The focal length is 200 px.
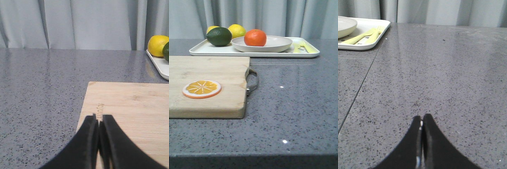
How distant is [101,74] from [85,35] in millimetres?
255

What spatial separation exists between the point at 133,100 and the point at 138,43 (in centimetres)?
41.2

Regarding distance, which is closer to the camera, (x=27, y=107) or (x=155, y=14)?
(x=27, y=107)

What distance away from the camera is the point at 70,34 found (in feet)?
2.207

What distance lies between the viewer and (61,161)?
71 mm

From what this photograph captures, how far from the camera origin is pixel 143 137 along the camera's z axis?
23.1 cm

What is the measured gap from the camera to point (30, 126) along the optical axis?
281 millimetres

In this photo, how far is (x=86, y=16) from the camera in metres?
0.647

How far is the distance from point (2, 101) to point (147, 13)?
1.712ft

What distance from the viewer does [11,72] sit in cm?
48.9

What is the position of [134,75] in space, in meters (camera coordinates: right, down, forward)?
(0.114, -0.020, 0.455)

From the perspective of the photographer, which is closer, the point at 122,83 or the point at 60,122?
the point at 60,122

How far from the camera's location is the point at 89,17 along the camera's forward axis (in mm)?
649

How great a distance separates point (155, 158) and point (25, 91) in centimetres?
26.8

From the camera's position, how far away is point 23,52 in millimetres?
668

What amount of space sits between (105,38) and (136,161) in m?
0.631

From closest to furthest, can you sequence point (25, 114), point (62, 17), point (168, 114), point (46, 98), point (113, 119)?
point (113, 119) < point (168, 114) < point (25, 114) < point (46, 98) < point (62, 17)

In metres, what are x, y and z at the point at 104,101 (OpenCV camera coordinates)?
(0.031, 0.027, 0.308)

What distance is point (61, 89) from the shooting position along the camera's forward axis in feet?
1.295

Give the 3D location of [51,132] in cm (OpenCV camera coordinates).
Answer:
(-4.2, 6.1, 26.8)

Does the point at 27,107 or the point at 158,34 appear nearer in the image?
the point at 27,107

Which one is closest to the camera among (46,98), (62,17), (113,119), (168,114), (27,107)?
(113,119)

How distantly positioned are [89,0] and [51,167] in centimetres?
62.7
